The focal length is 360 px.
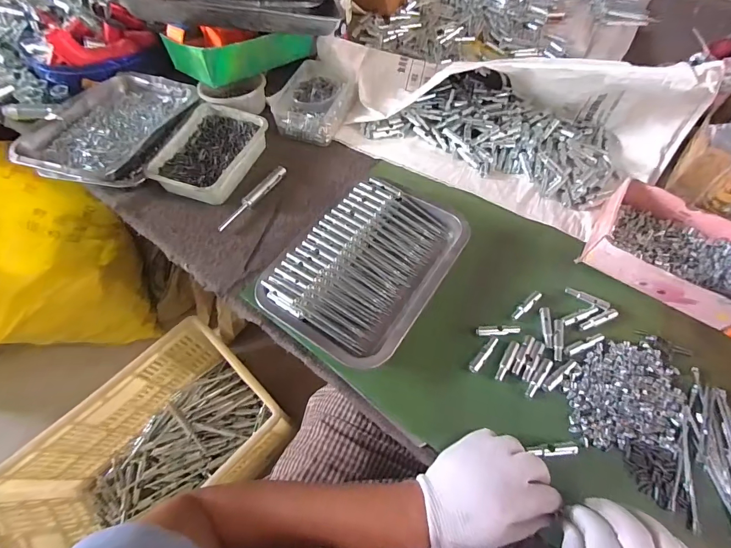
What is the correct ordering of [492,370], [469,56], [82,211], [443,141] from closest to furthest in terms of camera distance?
[492,370] < [443,141] < [469,56] < [82,211]

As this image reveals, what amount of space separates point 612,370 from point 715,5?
1.017 metres

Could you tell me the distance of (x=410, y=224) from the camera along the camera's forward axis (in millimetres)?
491

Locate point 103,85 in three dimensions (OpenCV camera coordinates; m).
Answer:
(-0.472, -0.340, 0.644)

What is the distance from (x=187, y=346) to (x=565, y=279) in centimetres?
81.4

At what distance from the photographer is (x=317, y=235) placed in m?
0.462

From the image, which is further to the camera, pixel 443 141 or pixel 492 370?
pixel 443 141

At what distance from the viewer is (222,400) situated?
0.929 metres

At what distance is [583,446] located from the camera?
14.47 inches

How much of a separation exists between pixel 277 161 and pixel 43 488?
34.33 inches

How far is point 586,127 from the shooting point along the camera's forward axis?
0.610m

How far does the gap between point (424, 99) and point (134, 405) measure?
3.062ft

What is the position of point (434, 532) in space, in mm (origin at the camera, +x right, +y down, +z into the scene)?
(60, 226, 312)

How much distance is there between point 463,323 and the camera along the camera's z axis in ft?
1.429

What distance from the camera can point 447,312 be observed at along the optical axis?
445 mm

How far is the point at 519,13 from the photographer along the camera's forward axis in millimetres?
818

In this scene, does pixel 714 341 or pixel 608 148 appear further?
pixel 608 148

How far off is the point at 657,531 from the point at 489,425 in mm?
143

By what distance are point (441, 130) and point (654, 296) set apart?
1.293 ft

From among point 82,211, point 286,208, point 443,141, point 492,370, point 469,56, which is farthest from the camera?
point 82,211

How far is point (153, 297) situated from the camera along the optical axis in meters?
1.138

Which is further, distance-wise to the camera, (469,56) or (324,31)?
(469,56)

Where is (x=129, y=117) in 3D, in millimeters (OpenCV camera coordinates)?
(-408, -272, 618)
